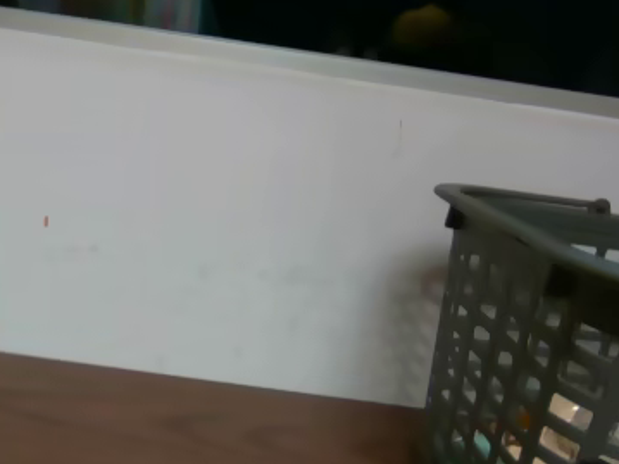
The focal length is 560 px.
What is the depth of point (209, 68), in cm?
56.5
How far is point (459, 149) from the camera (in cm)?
58.5
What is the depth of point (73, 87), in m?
0.574
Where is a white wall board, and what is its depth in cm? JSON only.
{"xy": [231, 263], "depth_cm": 63.2}
